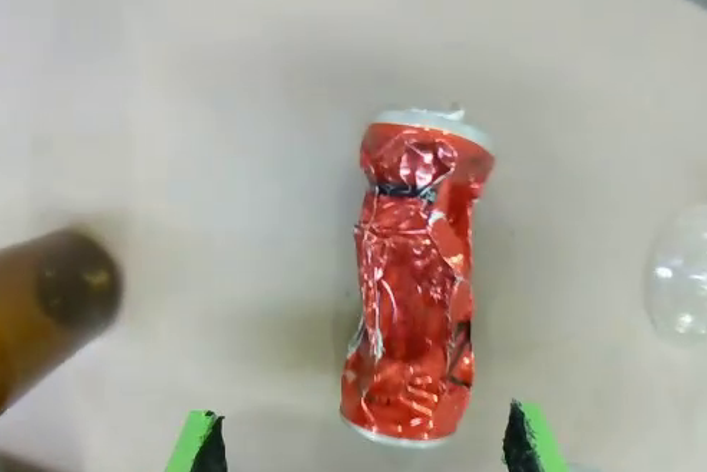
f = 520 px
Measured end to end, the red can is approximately 12cm.
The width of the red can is 4cm.
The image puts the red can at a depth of 19cm.
